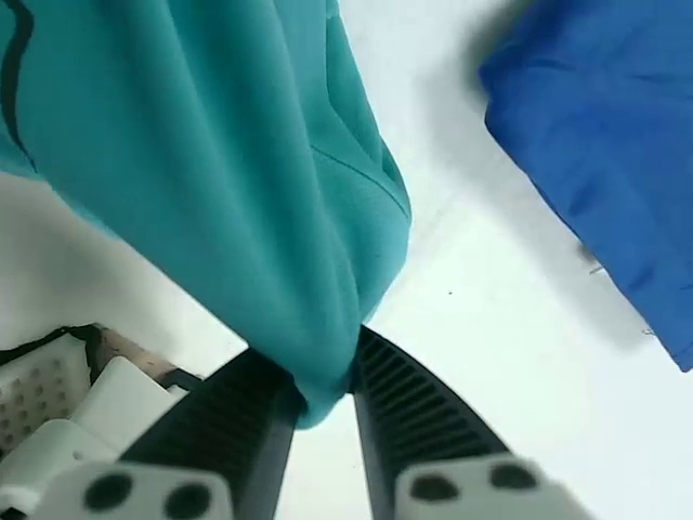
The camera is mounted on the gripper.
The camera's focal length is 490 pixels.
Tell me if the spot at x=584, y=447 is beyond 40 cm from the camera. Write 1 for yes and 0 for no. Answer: 0
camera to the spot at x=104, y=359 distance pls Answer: 23.3 cm
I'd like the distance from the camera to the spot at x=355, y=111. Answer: 17.1 cm
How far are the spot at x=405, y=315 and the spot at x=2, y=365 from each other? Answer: 18.9 cm
